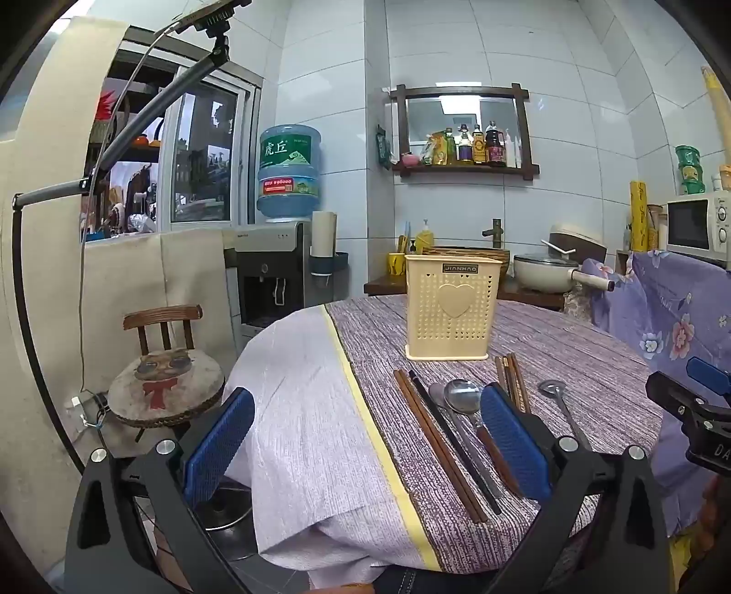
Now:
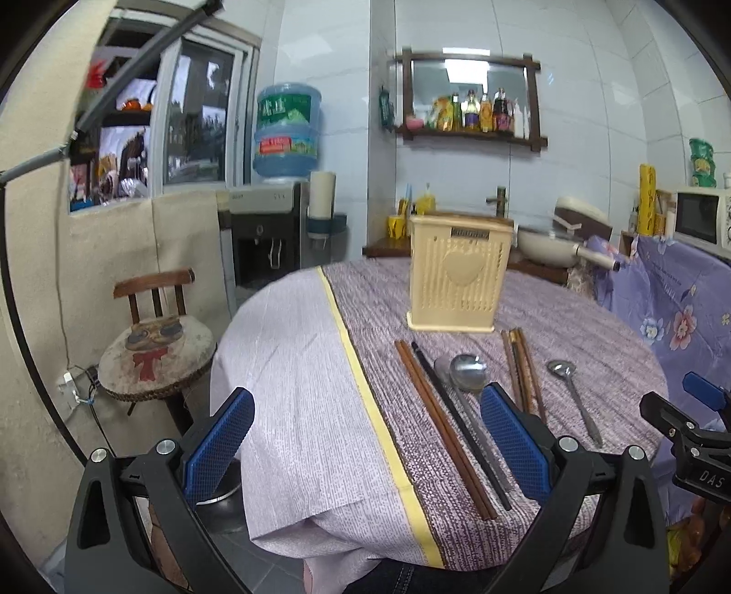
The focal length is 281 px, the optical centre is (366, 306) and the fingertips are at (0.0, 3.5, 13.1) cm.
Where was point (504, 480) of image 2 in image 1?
[494, 488]
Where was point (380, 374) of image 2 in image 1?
[380, 400]
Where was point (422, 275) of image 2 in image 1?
[417, 309]
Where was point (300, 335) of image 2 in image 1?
[305, 367]
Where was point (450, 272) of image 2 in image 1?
[443, 305]
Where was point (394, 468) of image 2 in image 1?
[391, 480]
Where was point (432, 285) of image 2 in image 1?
[427, 318]
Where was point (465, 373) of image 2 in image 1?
[458, 397]
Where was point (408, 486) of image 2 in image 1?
[404, 495]
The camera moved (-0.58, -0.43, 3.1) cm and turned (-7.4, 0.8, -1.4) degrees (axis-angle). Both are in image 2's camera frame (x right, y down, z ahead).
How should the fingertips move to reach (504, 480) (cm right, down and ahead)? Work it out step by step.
Match in image 1: (494, 488)
Lens distortion: too large to triangulate
Depth ≈ 15.9 cm
Right of the camera ≈ 10.2 cm
Down from the camera ≈ 12.8 cm
Offset = (right, down, depth) - fingertips = (10.2, 12.8, 15.9) - (0.0, 3.5, 13.1) = (10.2, 9.3, 2.8) cm
Between the fingers? no
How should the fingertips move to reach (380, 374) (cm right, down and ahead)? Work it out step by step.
Match in image 1: (380, 400)
Lens distortion: too large to triangulate
Depth ≈ 29.3 cm
Right of the camera = (x - centre x) × depth / focal length = (380 - 366) × 29.3 / 281 = 1.5 cm
Down from the camera = (y - centre y) × depth / focal length = (374 - 306) × 29.3 / 281 = 7.1 cm
Offset = (right, down, depth) - fingertips = (1.5, 7.1, 29.3) - (0.0, 3.5, 13.1) = (1.5, 3.6, 16.2) cm
Between the fingers? no
